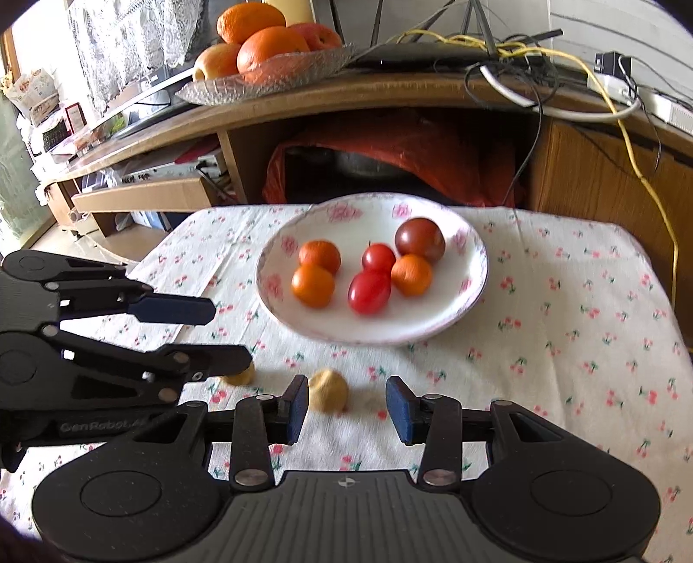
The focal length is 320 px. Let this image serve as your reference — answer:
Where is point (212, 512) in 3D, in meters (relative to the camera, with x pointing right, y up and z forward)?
(-0.024, -0.036, 0.043)

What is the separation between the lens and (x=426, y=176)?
0.35 m

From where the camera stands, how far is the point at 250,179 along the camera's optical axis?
1.414 ft

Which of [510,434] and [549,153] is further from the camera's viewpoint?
[549,153]

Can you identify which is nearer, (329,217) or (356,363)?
(356,363)

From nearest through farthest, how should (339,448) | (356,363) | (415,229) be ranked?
1. (339,448)
2. (356,363)
3. (415,229)

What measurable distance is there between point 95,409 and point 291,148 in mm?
418

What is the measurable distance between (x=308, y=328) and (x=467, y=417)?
0.480 feet

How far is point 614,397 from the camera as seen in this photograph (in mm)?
156

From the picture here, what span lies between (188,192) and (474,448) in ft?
1.50

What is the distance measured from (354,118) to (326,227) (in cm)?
24.0

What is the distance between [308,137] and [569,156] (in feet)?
1.12

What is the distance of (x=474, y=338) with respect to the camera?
0.21 meters

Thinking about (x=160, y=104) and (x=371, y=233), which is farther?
(x=160, y=104)

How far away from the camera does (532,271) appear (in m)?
0.25

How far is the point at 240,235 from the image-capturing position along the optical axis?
0.34 m

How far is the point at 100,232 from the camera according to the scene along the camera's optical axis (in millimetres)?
829

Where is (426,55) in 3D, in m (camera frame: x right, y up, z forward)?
(0.098, 0.317, 0.309)

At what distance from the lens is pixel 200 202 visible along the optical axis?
405 mm

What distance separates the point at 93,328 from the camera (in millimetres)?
270

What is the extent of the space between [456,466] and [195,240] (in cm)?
37.4

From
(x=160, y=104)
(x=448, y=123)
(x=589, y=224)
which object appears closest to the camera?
(x=589, y=224)

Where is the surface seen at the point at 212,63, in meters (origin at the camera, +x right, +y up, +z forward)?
(-0.166, 0.291, 0.279)
